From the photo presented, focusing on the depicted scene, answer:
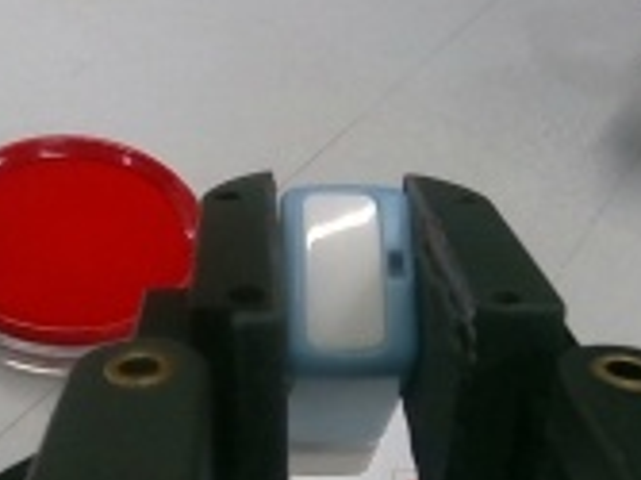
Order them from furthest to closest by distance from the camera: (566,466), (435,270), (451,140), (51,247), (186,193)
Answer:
(451,140), (186,193), (51,247), (435,270), (566,466)

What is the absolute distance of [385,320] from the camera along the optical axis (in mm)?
102

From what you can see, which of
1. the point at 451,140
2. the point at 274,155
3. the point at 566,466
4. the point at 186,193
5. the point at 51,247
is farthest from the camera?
the point at 451,140

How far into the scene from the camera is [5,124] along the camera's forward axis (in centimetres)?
27.3

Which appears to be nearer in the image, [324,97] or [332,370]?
[332,370]

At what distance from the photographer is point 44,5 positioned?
1.058 feet

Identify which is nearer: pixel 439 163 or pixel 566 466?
pixel 566 466

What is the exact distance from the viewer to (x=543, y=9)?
1.341ft

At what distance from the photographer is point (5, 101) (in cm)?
28.1

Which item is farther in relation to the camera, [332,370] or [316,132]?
[316,132]

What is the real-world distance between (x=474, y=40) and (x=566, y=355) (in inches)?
12.34

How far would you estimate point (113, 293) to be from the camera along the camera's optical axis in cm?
22.1

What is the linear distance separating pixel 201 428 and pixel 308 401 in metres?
0.036

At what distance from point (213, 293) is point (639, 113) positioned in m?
0.321

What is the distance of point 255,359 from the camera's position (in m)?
0.085

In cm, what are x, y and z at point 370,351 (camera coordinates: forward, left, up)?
(10.0, -0.6, -1.4)

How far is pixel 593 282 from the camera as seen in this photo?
288 mm

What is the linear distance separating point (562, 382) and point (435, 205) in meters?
0.035

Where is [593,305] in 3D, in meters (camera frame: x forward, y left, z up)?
(0.280, -0.090, -0.022)

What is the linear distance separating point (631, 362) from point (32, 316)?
6.48 inches

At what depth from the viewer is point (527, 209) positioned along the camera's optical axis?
307 mm

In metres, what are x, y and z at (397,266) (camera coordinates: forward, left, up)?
(0.105, -0.010, -0.004)
